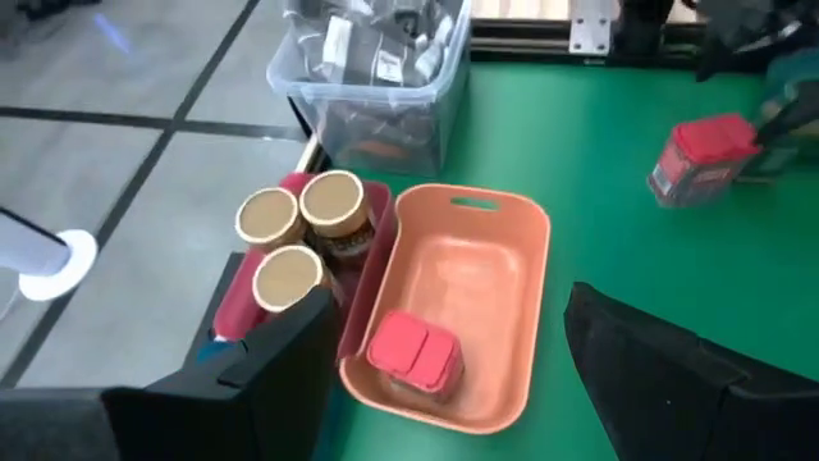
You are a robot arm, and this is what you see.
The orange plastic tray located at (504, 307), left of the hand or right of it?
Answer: Relative to my fingers, the orange plastic tray located at (504, 307) is on my right.
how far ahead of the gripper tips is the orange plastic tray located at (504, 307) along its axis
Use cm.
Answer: The approach depth from the fingertips to the orange plastic tray located at (504, 307) is about 26.3 cm.
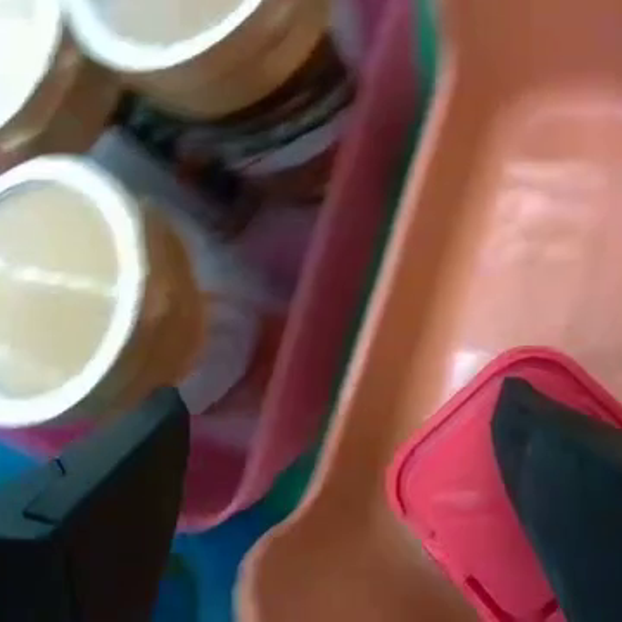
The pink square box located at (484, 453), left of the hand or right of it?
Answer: Relative to my fingers, the pink square box located at (484, 453) is on my right.
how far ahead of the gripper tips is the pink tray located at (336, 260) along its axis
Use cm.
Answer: The approach depth from the fingertips to the pink tray located at (336, 260) is about 4.5 cm.
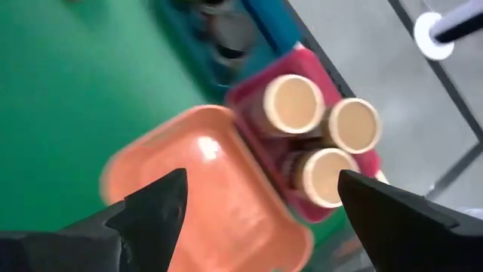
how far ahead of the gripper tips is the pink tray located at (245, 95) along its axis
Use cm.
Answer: The approach depth from the fingertips to the pink tray located at (245, 95) is about 18.5 cm.
